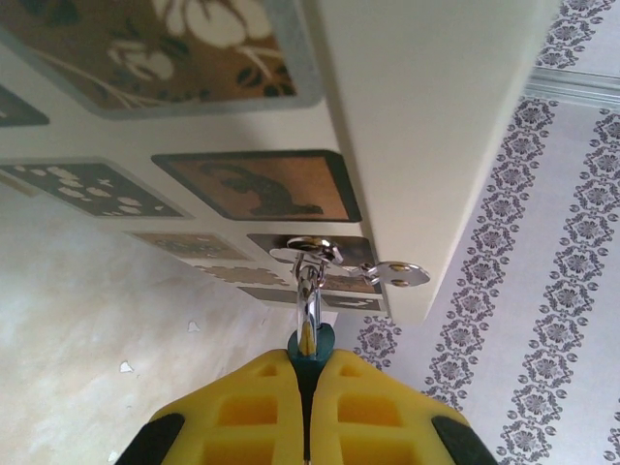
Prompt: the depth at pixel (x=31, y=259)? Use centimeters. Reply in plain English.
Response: In camera coordinates, pixel (x=31, y=259) has a depth of 13.0 centimeters.

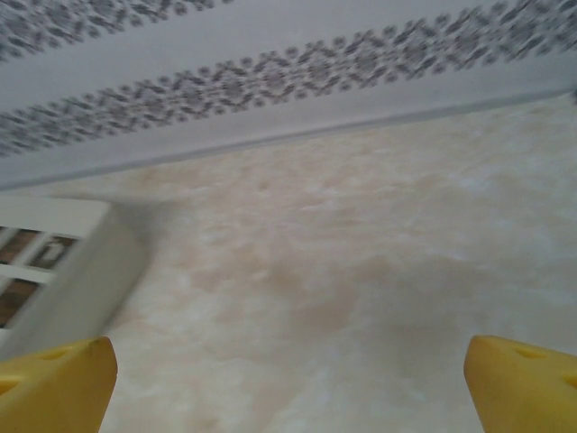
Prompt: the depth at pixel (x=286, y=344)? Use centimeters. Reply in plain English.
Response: In camera coordinates, pixel (x=286, y=344) has a depth of 28.7 centimeters.

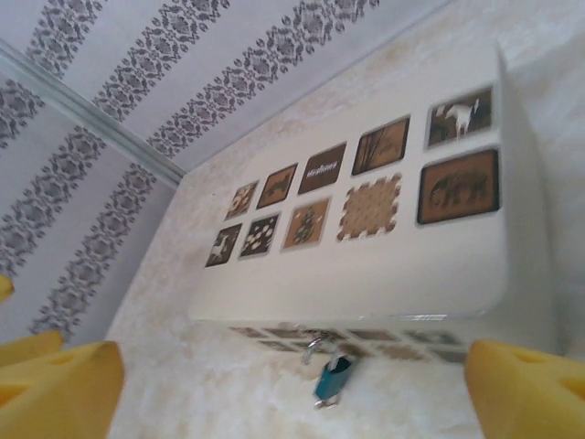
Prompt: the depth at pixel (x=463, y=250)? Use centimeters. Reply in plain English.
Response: In camera coordinates, pixel (x=463, y=250) has a depth of 15.4 centimeters.

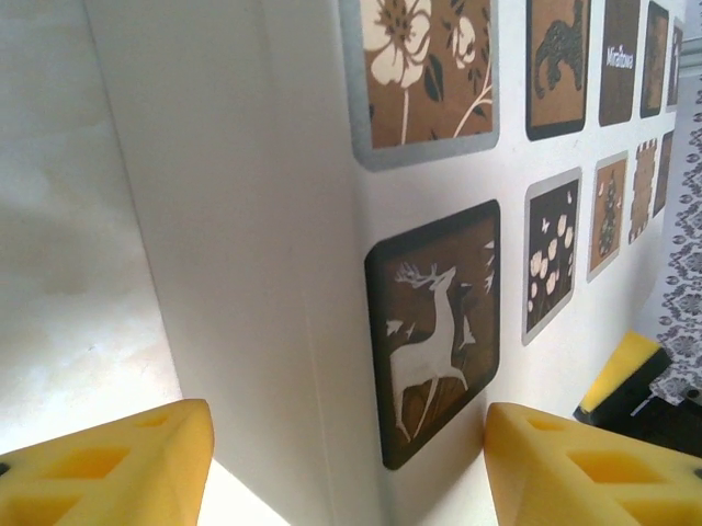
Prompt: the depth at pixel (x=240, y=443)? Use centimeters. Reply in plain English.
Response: In camera coordinates, pixel (x=240, y=443) has a depth of 10.3 centimeters.

